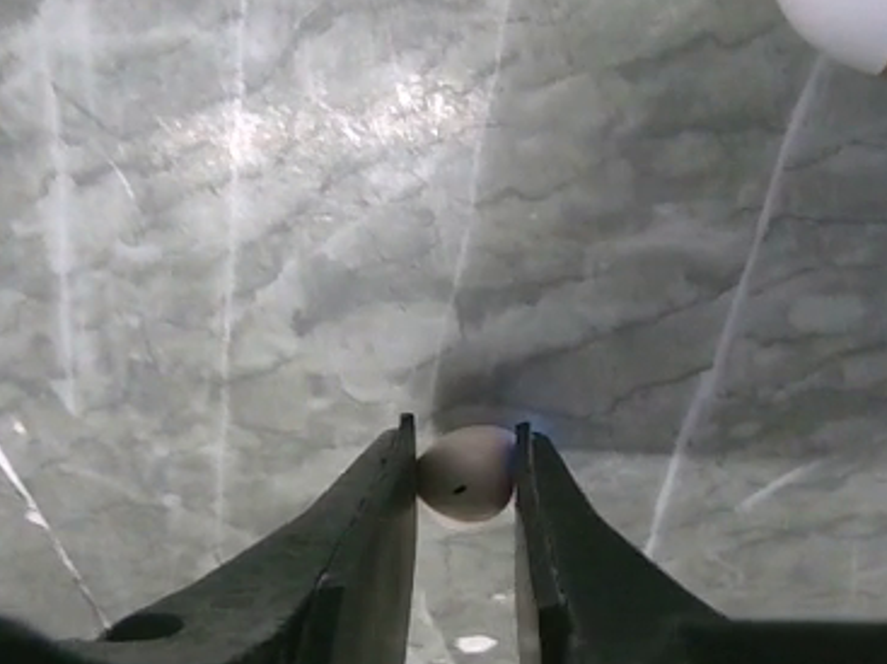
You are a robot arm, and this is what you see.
what sideways move puts the gripper in line with the small earbud at pixel (470, 467)? [mm]
1 mm to the right.

